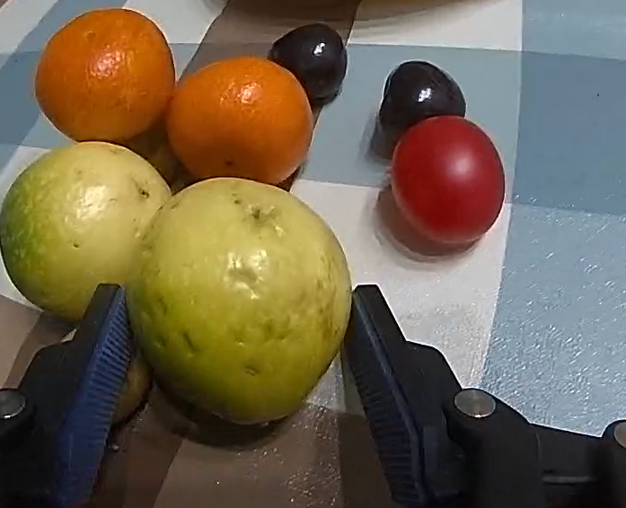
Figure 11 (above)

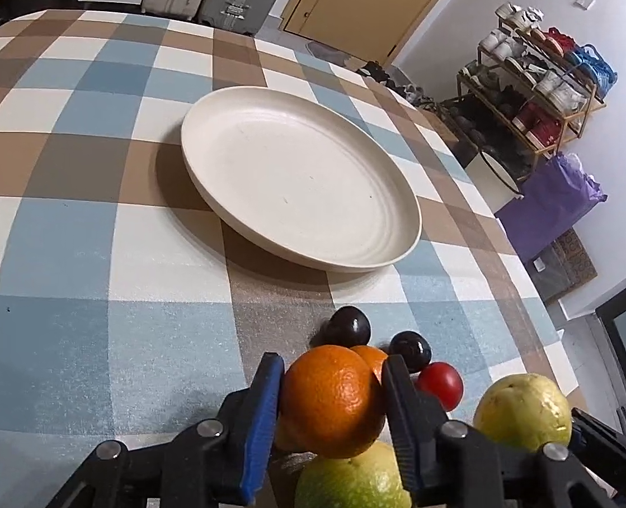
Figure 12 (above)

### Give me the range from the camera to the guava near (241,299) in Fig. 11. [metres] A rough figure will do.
0.10 m

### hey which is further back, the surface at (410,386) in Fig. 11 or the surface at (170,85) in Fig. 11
the surface at (170,85) in Fig. 11

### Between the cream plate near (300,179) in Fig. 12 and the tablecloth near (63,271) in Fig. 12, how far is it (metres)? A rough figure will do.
0.18 m

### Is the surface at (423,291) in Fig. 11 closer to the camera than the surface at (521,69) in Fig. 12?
yes

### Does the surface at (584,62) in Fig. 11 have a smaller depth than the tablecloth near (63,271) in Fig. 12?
no

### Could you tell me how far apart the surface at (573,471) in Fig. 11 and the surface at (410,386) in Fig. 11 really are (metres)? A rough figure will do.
0.03 m

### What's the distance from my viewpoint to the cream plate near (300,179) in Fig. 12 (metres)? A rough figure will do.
0.26 m

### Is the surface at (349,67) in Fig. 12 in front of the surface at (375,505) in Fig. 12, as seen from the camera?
no

